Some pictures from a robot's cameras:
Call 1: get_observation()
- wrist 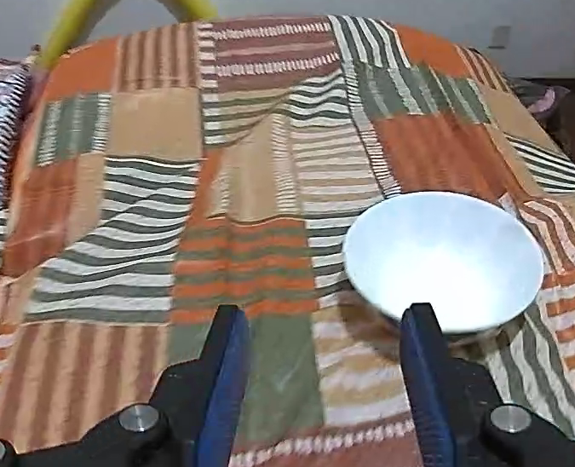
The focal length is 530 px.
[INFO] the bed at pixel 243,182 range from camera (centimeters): 52
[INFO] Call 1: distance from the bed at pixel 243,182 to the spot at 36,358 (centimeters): 27
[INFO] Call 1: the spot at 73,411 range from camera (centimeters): 32
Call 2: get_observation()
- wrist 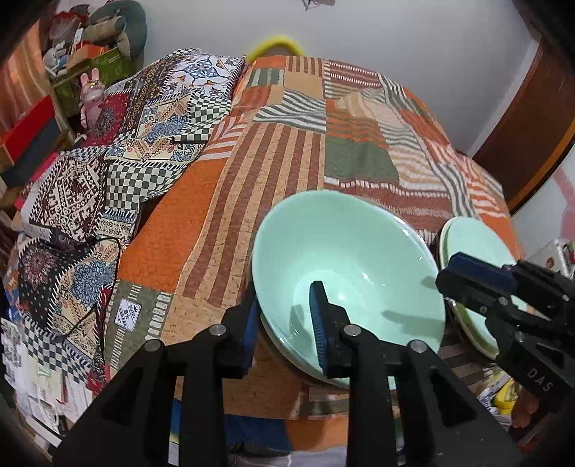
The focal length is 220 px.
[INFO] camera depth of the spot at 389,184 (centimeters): 27
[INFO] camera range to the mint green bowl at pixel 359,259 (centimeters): 18
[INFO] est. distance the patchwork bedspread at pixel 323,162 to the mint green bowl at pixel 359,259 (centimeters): 16
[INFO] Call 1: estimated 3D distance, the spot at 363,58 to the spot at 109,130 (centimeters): 36
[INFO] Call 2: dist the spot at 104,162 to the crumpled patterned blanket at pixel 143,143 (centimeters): 11
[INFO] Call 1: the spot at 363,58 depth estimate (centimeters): 71
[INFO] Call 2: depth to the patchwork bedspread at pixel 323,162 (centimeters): 29
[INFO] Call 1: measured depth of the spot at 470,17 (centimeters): 165
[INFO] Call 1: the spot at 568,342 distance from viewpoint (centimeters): 36
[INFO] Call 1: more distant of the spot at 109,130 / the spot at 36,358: spot at 109,130
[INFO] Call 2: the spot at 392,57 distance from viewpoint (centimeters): 104
